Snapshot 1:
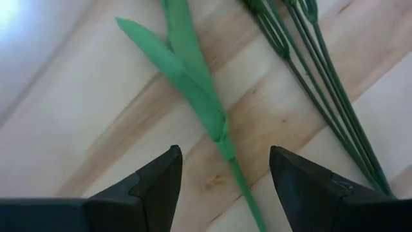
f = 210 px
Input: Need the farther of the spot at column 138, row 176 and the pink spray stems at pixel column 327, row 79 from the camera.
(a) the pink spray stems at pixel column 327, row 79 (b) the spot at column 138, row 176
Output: (a) the pink spray stems at pixel column 327, row 79
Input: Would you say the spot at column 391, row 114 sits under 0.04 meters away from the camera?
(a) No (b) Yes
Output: (a) No
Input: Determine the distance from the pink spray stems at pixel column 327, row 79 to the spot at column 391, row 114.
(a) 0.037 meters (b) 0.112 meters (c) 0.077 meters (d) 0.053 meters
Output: (a) 0.037 meters
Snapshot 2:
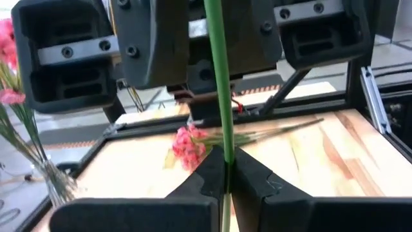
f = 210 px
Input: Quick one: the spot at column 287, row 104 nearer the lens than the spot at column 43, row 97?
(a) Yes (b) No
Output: (b) No
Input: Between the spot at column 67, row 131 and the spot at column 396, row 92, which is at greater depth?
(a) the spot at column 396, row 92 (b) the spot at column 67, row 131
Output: (b) the spot at column 67, row 131
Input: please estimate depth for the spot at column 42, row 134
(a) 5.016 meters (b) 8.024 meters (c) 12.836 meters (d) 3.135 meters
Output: (d) 3.135 meters
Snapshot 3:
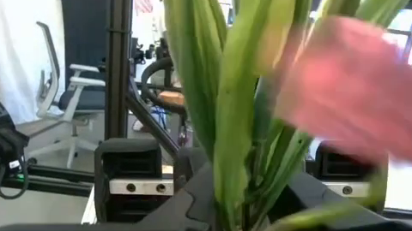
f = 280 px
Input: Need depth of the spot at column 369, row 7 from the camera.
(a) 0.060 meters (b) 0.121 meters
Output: (a) 0.060 meters
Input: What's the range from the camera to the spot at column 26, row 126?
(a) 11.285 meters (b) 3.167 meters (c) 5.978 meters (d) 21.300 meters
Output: (b) 3.167 meters
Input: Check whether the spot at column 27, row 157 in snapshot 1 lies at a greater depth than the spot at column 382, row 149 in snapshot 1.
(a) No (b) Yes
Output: (b) Yes
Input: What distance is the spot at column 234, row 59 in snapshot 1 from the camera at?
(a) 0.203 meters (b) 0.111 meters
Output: (b) 0.111 meters
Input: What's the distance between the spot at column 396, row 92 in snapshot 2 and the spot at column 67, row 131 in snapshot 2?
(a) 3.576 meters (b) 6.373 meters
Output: (a) 3.576 meters
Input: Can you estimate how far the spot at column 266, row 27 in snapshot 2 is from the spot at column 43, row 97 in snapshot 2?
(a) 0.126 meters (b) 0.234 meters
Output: (a) 0.126 meters
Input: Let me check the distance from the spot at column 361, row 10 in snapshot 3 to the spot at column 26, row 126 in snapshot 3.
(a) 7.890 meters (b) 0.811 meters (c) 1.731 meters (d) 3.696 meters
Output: (d) 3.696 meters
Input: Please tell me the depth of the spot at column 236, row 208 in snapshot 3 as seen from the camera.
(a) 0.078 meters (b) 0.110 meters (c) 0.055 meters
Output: (a) 0.078 meters
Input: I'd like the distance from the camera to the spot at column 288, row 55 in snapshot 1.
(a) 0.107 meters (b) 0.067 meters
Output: (a) 0.107 meters
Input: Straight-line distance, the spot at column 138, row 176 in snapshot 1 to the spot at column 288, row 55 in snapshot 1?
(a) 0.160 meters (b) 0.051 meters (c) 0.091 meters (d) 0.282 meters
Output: (c) 0.091 meters
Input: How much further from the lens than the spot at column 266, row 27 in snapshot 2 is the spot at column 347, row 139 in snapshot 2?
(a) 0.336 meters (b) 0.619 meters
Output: (a) 0.336 meters
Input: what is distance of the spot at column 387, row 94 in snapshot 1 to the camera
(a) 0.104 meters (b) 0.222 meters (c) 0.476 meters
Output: (a) 0.104 meters
